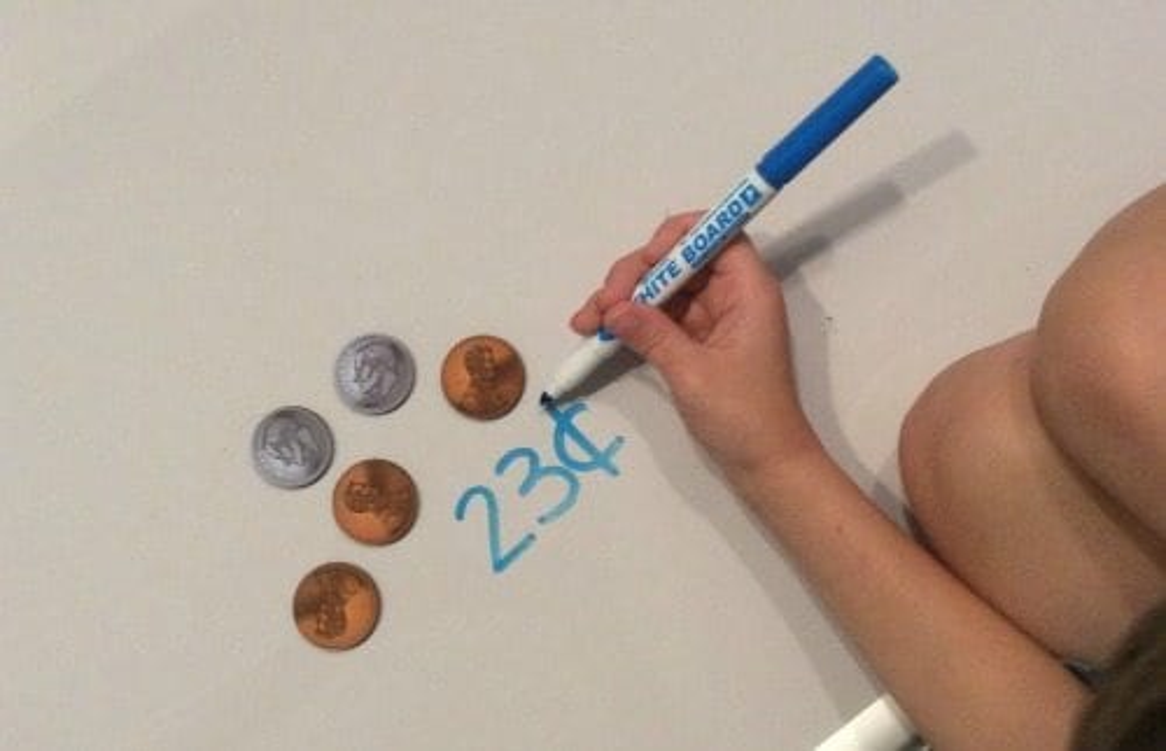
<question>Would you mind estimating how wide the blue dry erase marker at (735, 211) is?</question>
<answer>About 0.9 centimetres</answer>
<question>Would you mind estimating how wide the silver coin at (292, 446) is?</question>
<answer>About 2.3 centimetres</answer>
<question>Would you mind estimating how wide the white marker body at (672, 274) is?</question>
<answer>About 0.9 centimetres</answer>
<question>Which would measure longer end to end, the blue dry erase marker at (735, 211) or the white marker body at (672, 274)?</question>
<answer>The blue dry erase marker</answer>
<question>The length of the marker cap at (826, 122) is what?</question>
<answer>About 4.5 centimetres</answer>
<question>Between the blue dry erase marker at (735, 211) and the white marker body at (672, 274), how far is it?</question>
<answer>About 2.7 centimetres</answer>
